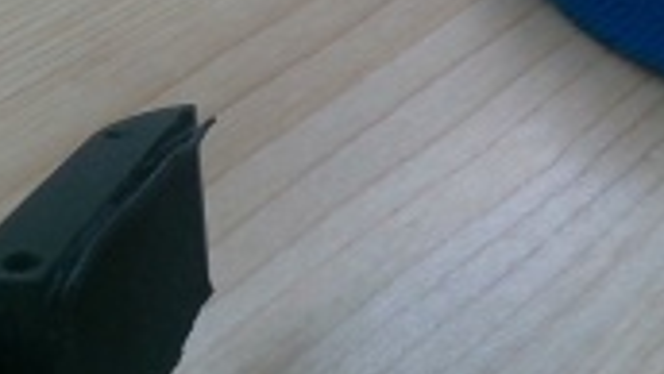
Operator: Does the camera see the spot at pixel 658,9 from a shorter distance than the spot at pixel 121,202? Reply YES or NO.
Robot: NO.
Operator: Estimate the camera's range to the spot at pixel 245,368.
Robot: Approximately 13.2 cm.
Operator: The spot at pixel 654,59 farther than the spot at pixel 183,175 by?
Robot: Approximately 5.5 cm.
